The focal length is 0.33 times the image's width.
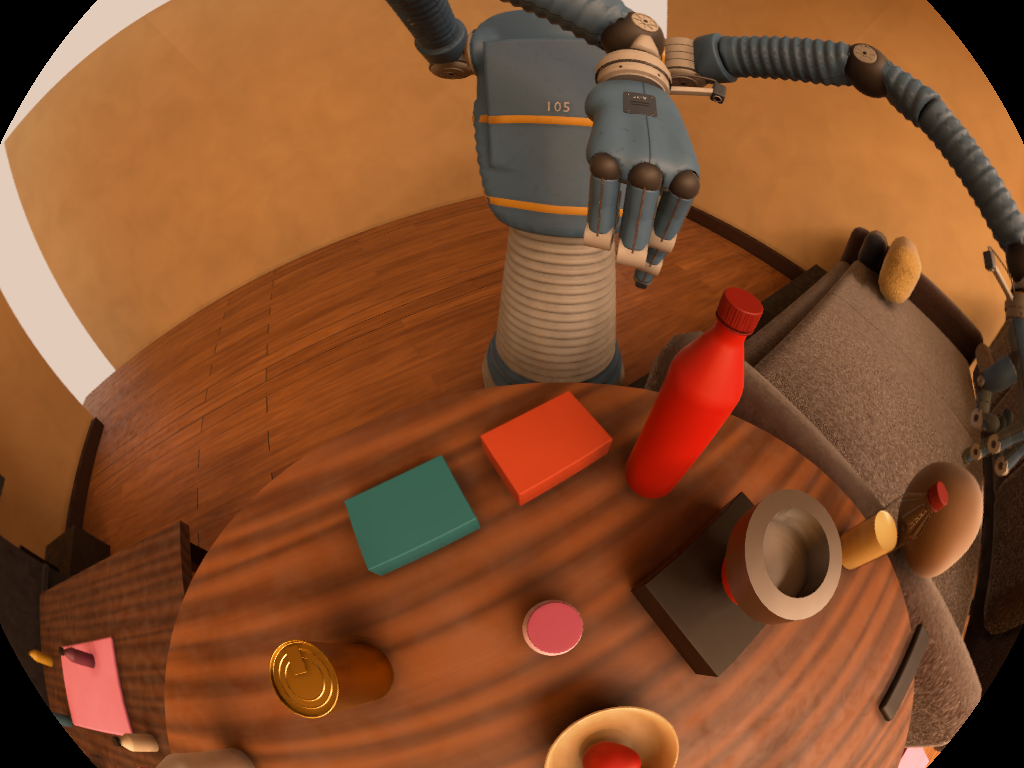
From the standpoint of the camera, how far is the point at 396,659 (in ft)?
0.838

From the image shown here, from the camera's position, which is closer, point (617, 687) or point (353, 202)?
point (617, 687)

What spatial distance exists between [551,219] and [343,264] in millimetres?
2302

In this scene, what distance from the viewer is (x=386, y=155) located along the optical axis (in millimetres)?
2493

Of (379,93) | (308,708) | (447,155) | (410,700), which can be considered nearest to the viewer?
(308,708)

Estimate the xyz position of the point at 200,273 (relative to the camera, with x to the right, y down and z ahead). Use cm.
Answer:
(-291.3, -103.3, 212.0)

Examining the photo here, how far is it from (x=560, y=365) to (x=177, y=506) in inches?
78.74

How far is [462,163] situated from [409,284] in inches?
69.54

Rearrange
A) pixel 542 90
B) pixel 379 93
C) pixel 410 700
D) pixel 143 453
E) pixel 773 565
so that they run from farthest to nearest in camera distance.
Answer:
pixel 379 93 > pixel 143 453 > pixel 542 90 > pixel 410 700 > pixel 773 565

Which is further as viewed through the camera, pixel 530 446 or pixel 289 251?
pixel 289 251

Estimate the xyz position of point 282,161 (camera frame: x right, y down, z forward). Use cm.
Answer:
(-196.0, -190.0, 200.3)

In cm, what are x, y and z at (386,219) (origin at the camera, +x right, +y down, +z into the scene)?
(-123.8, -162.2, 293.9)

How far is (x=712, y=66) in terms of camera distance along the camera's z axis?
0.402 m

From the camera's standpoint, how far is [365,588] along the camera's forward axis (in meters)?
0.307

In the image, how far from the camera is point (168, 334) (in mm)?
2127

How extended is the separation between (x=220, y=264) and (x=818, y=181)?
520.1 centimetres

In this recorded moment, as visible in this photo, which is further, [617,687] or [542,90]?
[542,90]

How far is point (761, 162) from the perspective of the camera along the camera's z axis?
193.4cm

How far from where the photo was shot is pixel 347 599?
0.971ft

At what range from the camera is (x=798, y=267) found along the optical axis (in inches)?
82.10

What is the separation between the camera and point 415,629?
0.279 metres

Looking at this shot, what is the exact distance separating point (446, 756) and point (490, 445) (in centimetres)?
35.9

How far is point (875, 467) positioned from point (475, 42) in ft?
4.709
